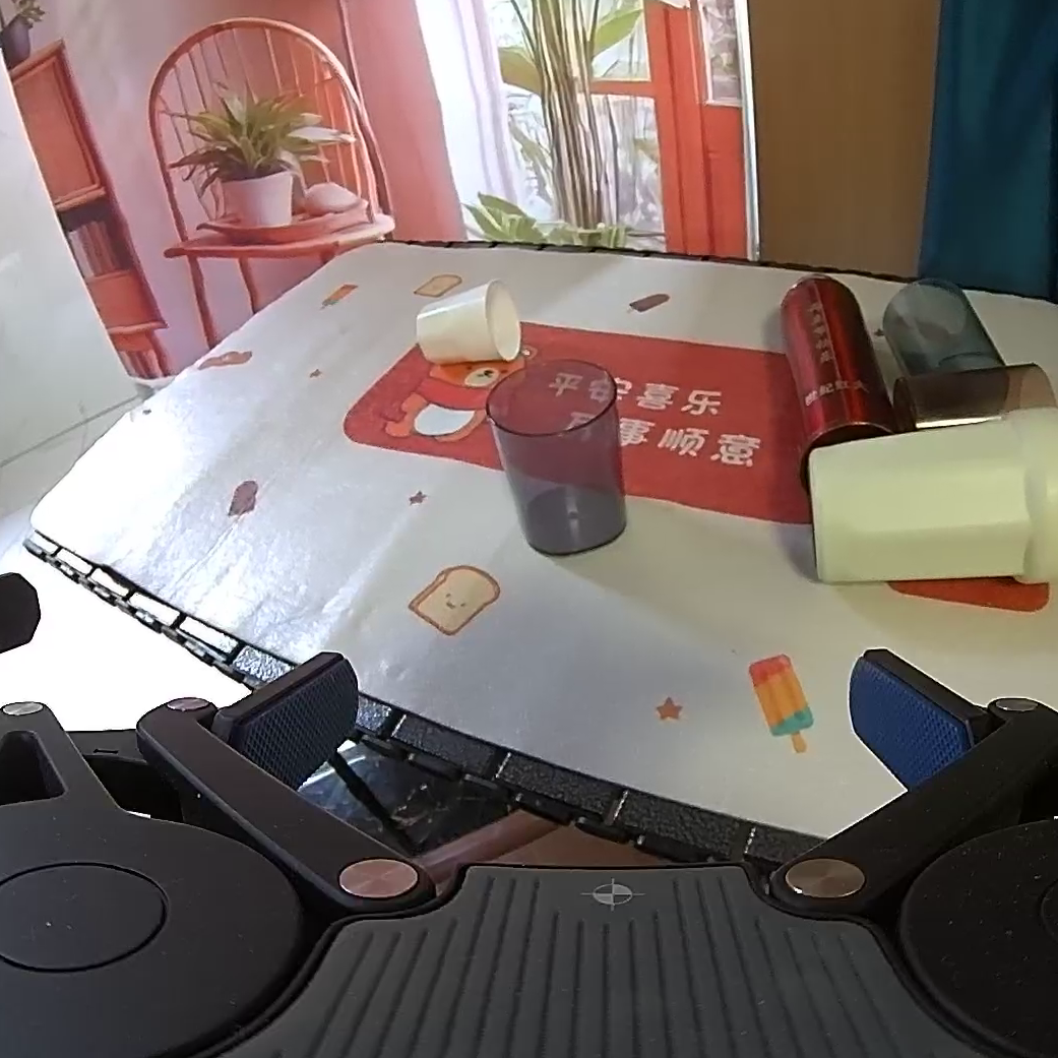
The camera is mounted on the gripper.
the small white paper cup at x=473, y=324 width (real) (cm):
5.7
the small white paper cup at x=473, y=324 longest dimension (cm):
8.3
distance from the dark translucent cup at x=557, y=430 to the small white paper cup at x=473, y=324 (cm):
22.4
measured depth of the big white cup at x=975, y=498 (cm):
32.9
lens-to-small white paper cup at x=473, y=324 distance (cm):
56.8
